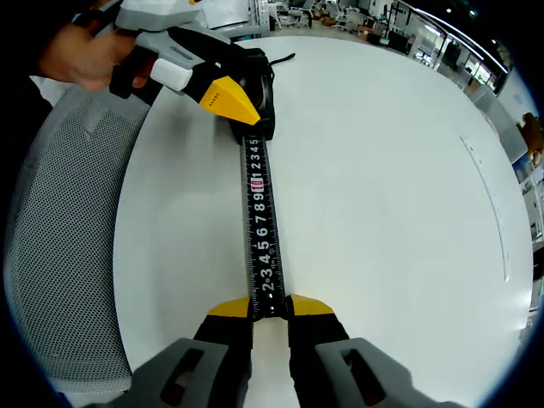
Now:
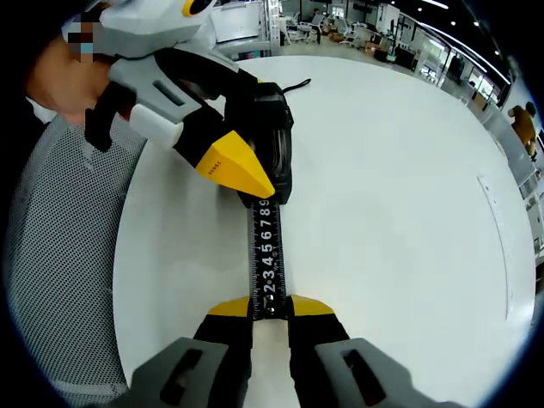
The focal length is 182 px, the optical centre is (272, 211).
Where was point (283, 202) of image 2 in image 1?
[269, 137]
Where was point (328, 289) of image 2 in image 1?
[312, 204]
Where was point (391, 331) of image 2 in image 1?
[380, 252]
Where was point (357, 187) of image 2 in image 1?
[334, 128]
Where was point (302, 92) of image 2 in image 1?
[290, 65]
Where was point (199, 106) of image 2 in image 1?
[204, 61]
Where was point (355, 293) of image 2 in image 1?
[338, 208]
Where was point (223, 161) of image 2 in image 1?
[221, 92]
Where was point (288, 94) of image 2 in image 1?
[275, 65]
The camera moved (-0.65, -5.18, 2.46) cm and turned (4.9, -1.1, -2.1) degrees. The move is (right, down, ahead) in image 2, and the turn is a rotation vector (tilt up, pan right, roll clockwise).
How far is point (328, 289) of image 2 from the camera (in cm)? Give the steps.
Match in image 1: (312, 204)
Lens distortion: too large to triangulate
Depth by eye ~ 12.5 cm
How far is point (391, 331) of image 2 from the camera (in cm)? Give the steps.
Match in image 1: (380, 252)
Lens distortion: too large to triangulate
Depth by eye ~ 10.2 cm
